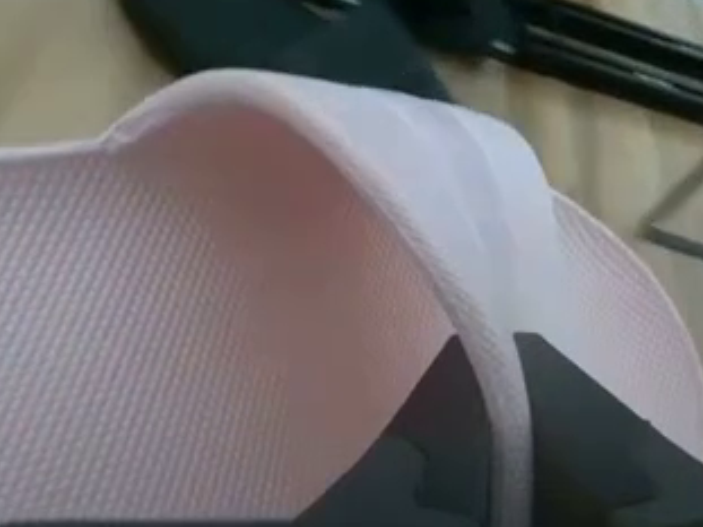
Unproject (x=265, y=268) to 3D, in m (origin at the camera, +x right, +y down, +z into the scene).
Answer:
(-0.017, 0.001, 0.147)

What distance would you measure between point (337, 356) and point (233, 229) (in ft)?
0.10

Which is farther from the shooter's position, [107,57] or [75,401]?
[107,57]

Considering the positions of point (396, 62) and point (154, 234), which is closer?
point (154, 234)

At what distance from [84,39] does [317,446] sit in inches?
13.43

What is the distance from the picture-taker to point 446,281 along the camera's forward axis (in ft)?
0.29

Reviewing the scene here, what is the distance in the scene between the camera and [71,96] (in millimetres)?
392

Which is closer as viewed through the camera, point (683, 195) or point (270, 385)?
point (270, 385)

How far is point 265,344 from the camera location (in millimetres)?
150

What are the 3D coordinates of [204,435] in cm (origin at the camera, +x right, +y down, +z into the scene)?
(-2.8, 3.3, 14.6)

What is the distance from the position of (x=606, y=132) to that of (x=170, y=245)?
1.371 ft

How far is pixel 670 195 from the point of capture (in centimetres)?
47.5

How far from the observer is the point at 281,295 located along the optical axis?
148mm

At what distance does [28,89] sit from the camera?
1.271 ft

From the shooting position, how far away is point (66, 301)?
0.14 metres

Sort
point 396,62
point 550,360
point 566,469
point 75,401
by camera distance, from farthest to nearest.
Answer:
point 396,62
point 75,401
point 550,360
point 566,469

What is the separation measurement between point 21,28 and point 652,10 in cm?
47.1

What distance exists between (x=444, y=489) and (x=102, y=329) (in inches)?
3.84

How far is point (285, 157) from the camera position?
13.5cm

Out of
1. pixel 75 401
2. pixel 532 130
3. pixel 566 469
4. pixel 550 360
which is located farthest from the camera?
pixel 532 130

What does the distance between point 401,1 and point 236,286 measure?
1.216 feet

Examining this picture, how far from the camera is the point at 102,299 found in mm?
143

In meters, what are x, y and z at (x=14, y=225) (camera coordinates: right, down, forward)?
(-0.060, -0.007, 0.138)
